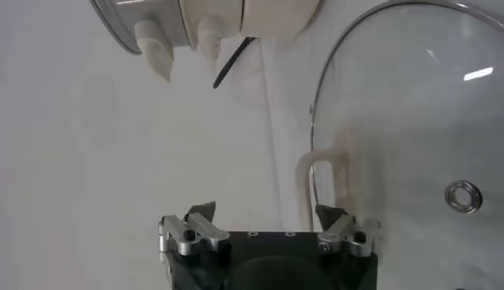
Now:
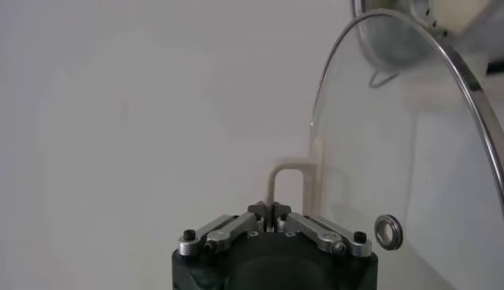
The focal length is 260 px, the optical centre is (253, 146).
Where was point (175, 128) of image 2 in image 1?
[41, 149]
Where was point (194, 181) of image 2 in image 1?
[66, 198]
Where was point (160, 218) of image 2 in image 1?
[32, 243]
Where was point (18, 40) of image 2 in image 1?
out of view
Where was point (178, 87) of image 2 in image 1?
[40, 109]
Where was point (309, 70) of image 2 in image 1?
[164, 81]
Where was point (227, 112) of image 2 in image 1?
[92, 126]
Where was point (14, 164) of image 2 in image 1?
out of view
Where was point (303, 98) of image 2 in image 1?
[162, 106]
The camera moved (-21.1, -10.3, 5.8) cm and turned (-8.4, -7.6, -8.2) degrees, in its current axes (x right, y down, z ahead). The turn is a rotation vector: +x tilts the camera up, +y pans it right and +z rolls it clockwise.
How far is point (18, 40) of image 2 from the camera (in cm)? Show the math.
In image 1: out of view, so can't triangulate
Depth ≈ 52.6 cm
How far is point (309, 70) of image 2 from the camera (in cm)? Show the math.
In image 1: (164, 81)
Lens distortion: small
Without the rotation = (164, 81) rotated by (8.4, 7.6, 8.2) degrees = (210, 32)
Shift in x = 210 − 309 = -99 px
Pixels from centre = 210 − 253 = -43 px
Depth = (focal length × move right − pixels from centre × move ahead) ÷ shift = (260 × (-21.1) − (-43) × 5.8) ÷ (-99) = (-5486 − (-249.4)) ÷ (-99) = -5236.6 ÷ (-99) = 52.9 cm
